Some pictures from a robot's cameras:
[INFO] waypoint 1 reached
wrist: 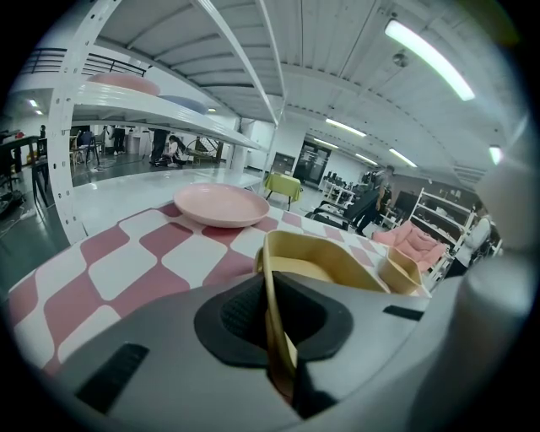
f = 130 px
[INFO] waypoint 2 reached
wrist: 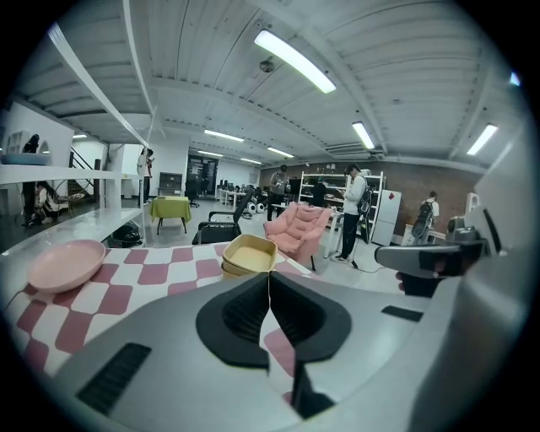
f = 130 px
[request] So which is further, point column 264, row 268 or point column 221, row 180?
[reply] point column 221, row 180
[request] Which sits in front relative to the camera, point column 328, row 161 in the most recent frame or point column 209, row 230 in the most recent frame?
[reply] point column 209, row 230 in the most recent frame
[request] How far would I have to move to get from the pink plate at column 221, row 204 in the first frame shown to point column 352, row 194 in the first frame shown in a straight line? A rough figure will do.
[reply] 511 centimetres
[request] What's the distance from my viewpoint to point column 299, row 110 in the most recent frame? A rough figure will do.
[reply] 242 centimetres
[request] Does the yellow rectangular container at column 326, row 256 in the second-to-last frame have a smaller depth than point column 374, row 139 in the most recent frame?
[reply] yes
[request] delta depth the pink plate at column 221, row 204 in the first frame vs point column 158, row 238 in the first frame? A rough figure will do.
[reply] 18 centimetres
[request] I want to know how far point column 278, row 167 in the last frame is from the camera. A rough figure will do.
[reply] 540 centimetres
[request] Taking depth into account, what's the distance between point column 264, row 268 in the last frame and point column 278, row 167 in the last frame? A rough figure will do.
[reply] 550 centimetres
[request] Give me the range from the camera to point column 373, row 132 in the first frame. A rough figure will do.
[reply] 290 centimetres
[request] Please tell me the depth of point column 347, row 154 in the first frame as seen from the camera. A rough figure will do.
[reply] 461 centimetres
